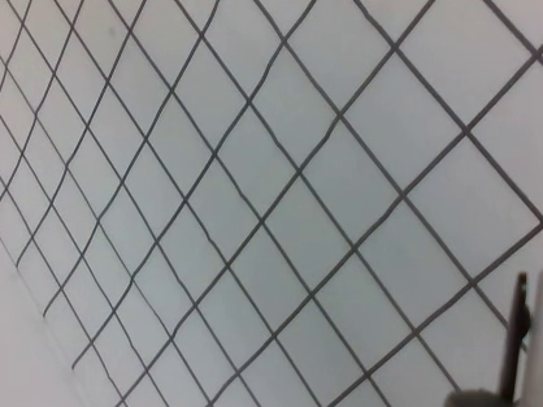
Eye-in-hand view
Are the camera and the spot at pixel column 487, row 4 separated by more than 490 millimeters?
No.

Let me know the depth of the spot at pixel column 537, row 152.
344 millimeters.

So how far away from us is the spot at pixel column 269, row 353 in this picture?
489 millimeters.

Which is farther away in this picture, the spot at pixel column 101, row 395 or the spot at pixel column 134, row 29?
The spot at pixel column 101, row 395.

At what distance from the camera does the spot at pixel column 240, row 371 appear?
512 millimeters.

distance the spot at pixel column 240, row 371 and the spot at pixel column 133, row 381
126 millimeters.

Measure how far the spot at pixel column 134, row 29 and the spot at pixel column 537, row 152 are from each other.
298 millimeters.

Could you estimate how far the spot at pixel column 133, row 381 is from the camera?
598 millimeters.

